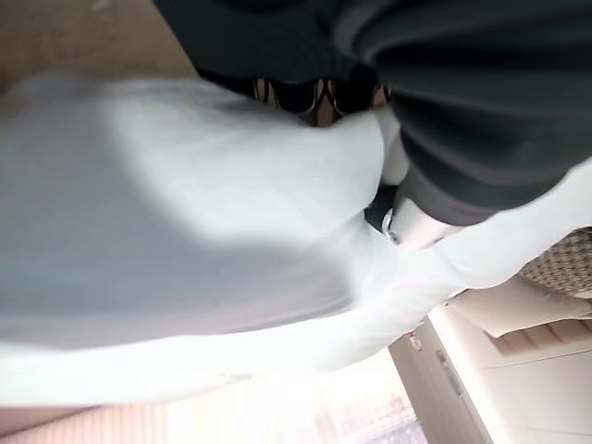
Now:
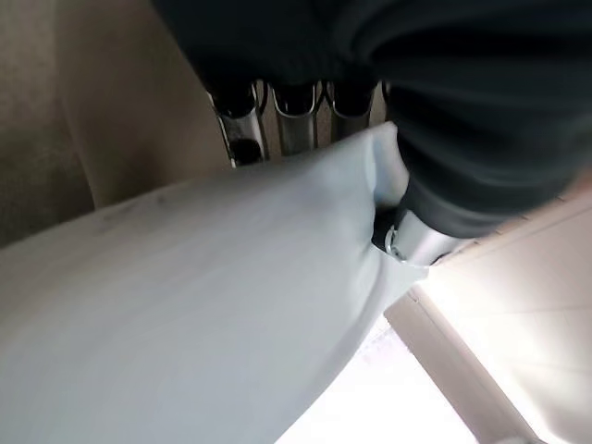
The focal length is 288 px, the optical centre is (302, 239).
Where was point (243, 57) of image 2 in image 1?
on the gripper
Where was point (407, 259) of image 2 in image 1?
moved
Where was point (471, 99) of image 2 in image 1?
on the gripper
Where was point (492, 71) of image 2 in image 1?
on the gripper
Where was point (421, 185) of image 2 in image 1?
on the gripper
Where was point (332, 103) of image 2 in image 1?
on the gripper
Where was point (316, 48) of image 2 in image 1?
on the gripper
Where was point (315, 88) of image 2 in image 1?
on the gripper
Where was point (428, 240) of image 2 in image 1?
on the gripper
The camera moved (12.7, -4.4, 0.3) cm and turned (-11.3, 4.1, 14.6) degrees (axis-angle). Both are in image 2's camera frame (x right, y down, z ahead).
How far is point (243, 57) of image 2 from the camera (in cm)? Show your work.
Match in image 1: it moves with the camera, so can't triangulate
Depth by eye ≈ 8.3 cm
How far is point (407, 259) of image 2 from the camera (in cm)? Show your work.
Match in image 1: it moved, so can't triangulate
Depth by eye ≈ 13.2 cm
